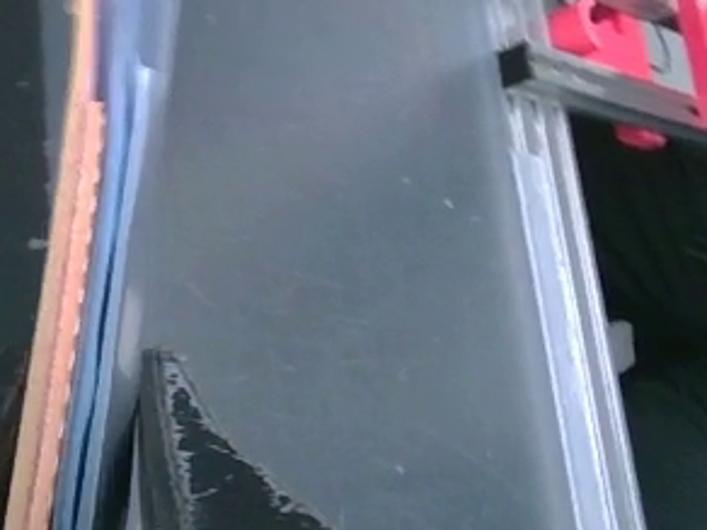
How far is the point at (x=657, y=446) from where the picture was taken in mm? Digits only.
878
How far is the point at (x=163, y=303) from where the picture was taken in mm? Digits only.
503
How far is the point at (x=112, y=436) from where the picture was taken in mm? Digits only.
101
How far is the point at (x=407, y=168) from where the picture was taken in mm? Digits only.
679
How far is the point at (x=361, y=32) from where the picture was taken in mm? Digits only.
677
